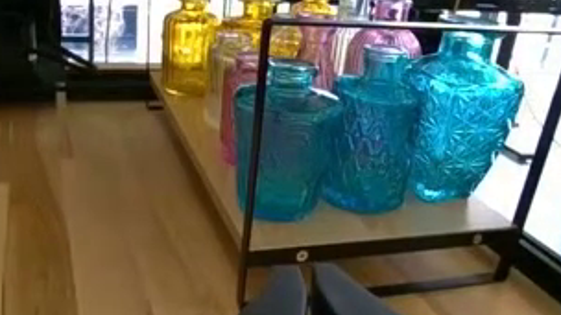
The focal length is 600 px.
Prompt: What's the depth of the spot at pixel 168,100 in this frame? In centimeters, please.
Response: 61.1 cm

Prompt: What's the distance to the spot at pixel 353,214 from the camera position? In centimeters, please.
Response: 41.7 cm

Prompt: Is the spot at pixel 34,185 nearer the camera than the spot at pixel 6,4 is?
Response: yes

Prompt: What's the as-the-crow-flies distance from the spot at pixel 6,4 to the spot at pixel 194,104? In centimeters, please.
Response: 24.0 cm

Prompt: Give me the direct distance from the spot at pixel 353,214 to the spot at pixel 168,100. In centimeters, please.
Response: 27.2 cm

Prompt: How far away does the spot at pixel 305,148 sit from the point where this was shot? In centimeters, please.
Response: 37.6 cm

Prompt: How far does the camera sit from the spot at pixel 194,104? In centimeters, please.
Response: 60.5 cm

